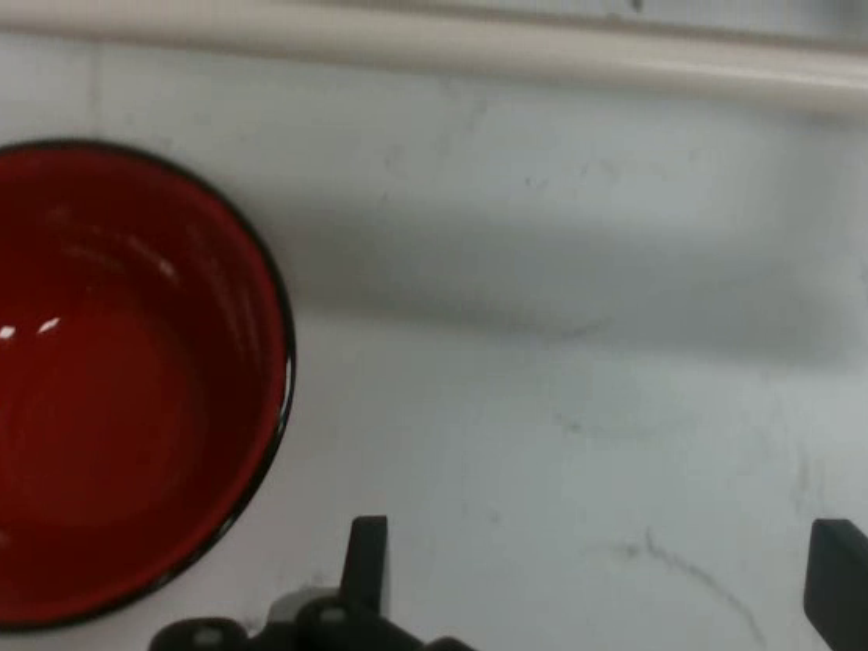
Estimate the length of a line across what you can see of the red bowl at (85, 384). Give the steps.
Actual size ~ 14.7 cm
Edge pixels: (114, 146), (114, 607)
Size in pixels = 607 - 146 = 461 px
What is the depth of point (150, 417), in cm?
33.9
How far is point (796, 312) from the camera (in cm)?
35.6
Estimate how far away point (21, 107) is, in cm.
37.2
